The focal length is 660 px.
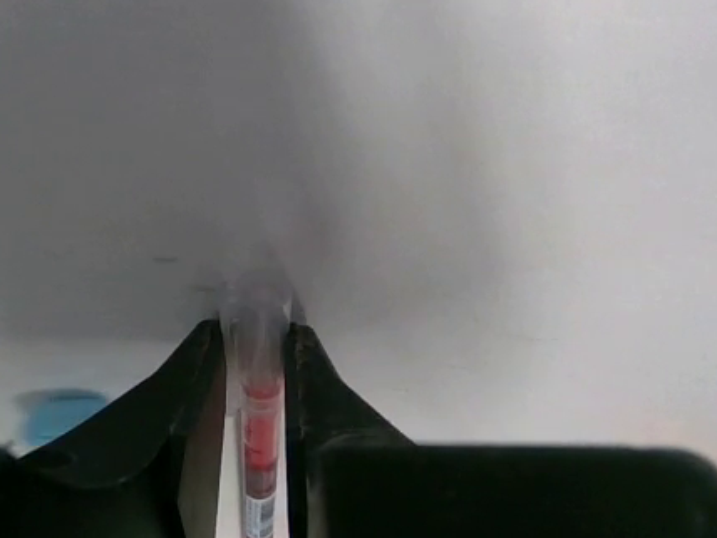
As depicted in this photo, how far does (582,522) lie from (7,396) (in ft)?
0.53

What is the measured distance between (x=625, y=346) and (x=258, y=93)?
114mm

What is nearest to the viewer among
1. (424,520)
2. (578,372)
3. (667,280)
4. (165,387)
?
(424,520)

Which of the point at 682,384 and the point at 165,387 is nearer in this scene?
the point at 165,387

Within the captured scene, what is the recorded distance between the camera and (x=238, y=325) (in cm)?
14.3

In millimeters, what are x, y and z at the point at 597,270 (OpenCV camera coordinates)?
(52, 0, 151)

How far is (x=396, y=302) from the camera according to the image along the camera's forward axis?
0.495 ft

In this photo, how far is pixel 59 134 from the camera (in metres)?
0.11

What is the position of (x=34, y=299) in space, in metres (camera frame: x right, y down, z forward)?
(-0.071, 0.007, 0.136)

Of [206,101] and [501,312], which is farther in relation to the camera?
[501,312]

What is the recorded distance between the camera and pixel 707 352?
17.8 centimetres

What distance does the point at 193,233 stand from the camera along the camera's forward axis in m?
0.13

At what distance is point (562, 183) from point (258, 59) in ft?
0.21

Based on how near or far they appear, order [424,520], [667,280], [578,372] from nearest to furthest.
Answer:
[424,520]
[667,280]
[578,372]

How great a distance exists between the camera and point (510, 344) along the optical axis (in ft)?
0.55

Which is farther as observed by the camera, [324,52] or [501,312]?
[501,312]

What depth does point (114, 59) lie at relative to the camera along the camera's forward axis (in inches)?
4.01

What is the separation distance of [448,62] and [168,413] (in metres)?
0.07

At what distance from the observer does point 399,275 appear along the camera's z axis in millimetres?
145

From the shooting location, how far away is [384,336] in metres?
0.16

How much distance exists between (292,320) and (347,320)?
0.01 meters

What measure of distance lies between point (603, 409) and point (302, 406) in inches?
4.93

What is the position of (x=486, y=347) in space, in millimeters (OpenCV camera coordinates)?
(31, 19, 166)
